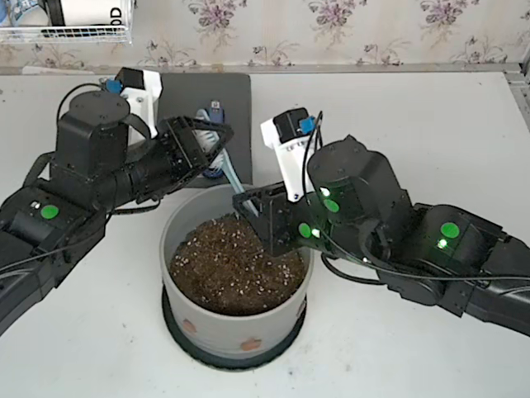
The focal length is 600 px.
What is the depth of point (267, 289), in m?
0.821
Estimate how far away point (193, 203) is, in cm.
83.1
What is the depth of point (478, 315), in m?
0.492
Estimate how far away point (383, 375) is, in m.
0.852
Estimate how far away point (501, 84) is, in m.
1.213
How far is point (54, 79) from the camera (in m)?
1.239
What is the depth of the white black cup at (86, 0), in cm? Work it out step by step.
True size ≈ 12.2 cm
Opposite edges: (46, 0), (127, 0)
Size in the image = 127 - 46 = 81 px
Distance from the camera = focal length * true size / size in the image = 600 * 12.2 / 81 = 90.4 cm
